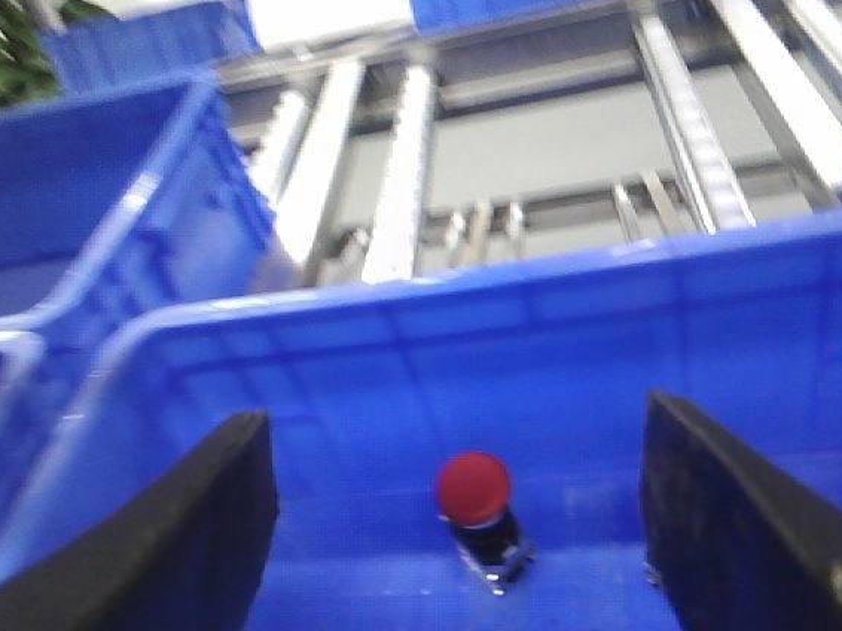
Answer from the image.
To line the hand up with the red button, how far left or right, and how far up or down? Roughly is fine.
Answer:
11 mm right, 162 mm down
